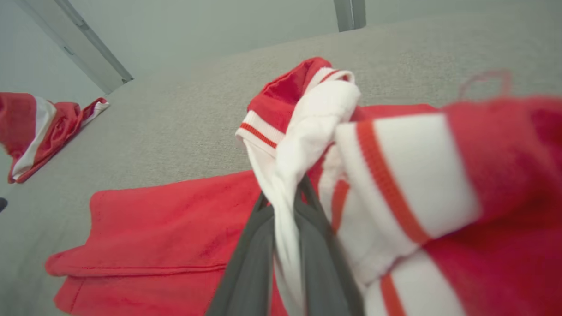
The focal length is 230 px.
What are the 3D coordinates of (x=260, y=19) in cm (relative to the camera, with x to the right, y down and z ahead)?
(-5.9, -39.8, 64.7)

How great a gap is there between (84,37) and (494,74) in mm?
1292

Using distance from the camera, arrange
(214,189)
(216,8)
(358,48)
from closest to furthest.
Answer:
(214,189)
(358,48)
(216,8)

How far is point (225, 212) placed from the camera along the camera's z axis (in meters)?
0.157

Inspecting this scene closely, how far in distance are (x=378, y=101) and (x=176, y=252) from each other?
7.62 inches

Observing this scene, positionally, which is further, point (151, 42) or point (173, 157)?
point (151, 42)

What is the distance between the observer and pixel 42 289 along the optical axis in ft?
0.689

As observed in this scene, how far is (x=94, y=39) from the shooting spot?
0.910 meters

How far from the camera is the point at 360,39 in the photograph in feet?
0.932

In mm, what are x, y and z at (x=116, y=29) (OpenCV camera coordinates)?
(-635, -498, 847)

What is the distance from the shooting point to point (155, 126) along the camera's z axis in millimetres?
304

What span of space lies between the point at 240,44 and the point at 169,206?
0.685 m

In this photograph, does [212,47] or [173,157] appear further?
[212,47]

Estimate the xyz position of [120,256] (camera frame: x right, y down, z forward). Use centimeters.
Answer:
(-11.8, 7.3, 16.2)

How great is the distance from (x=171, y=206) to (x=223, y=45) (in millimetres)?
717

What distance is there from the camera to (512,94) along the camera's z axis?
15.7 centimetres

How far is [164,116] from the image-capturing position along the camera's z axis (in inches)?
12.39

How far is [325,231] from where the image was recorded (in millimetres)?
71

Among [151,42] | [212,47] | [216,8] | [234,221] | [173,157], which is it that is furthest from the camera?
[151,42]

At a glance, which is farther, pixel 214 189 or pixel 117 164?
pixel 117 164

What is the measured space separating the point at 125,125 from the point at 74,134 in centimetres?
16.0

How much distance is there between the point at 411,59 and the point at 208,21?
27.06 inches

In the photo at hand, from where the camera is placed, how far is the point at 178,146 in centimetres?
25.3
